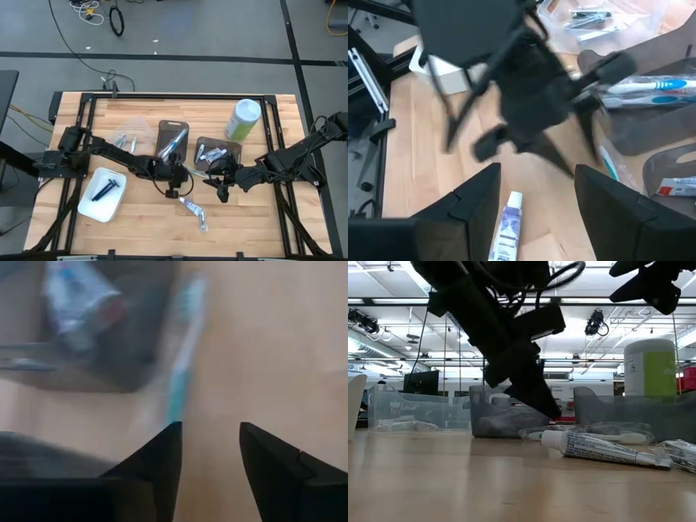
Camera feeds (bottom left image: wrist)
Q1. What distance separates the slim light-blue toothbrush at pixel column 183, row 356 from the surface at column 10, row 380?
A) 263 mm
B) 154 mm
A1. B

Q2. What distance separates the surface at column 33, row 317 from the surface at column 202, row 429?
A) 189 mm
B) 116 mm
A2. A

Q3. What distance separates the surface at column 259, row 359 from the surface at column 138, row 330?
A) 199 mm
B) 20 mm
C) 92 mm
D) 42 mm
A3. C

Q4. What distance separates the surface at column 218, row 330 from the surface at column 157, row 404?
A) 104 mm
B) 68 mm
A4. B

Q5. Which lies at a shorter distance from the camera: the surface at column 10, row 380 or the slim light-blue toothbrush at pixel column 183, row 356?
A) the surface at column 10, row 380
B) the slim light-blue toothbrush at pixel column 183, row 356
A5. B

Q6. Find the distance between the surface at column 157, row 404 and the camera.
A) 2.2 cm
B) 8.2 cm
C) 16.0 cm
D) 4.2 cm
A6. C

